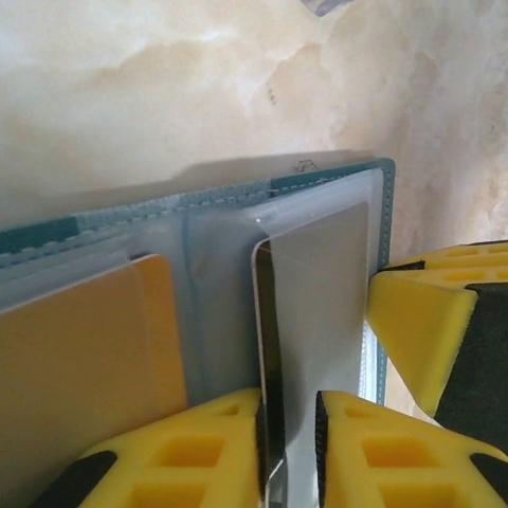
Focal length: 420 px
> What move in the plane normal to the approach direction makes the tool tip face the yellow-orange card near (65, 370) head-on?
33 mm to the left and 31 mm up
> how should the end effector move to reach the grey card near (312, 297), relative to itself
5 mm to the right, 20 mm up and 15 mm forward
